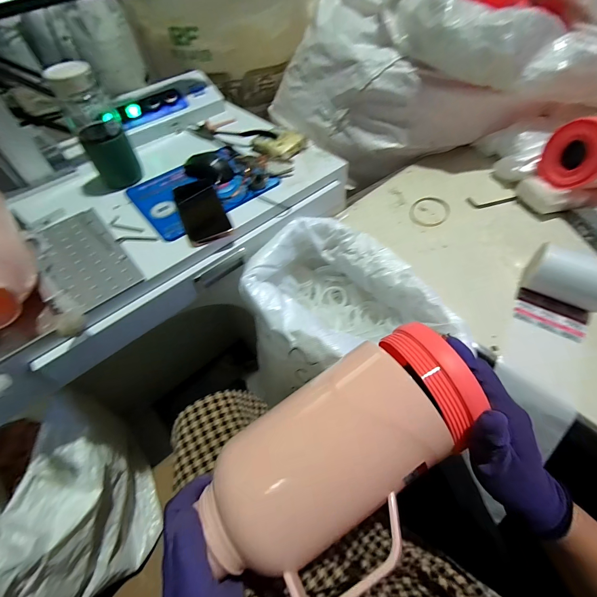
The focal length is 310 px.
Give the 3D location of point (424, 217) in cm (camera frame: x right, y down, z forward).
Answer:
(27.9, -18.1, 69.0)

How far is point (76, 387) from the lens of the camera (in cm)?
70.1

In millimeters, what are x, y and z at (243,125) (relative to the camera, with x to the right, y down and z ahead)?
(-136, -430, 770)

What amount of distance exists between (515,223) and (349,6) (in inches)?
27.68

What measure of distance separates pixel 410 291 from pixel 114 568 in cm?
81.1

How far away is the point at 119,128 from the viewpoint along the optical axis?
57.7 centimetres

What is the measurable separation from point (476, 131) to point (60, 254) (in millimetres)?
930

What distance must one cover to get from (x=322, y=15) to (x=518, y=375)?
97.0cm

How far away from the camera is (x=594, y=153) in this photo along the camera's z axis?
23.22 inches

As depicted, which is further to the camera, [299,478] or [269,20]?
[269,20]

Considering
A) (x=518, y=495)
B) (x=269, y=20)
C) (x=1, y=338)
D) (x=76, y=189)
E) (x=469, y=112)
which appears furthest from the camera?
(x=269, y=20)

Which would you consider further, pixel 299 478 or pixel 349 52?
pixel 349 52

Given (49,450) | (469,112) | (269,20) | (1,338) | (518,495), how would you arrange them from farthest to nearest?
(269,20)
(469,112)
(49,450)
(1,338)
(518,495)

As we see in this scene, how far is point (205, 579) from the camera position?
25.4 centimetres

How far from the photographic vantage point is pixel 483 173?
0.762 m

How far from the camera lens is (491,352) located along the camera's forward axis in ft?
1.647

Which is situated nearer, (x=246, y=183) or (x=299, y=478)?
(x=299, y=478)

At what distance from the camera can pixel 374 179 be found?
0.853 metres

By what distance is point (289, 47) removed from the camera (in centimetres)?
96.5

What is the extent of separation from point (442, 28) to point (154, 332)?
0.989m

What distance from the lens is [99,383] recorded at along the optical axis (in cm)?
75.4

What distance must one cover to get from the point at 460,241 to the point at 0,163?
0.921 meters

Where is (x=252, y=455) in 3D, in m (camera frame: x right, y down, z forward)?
(-0.043, 0.144, 0.286)
